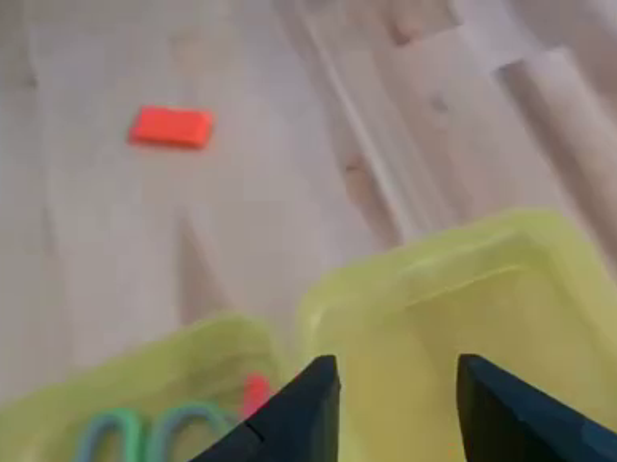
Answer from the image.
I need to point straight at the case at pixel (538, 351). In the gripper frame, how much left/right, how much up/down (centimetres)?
7.3 cm right, 5.6 cm down
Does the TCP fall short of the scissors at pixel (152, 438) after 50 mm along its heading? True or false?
true
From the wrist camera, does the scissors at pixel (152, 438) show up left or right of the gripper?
left
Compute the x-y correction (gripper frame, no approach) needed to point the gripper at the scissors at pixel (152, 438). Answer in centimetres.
10.5 cm left, 9.2 cm down
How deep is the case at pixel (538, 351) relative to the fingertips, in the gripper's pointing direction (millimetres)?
119 mm
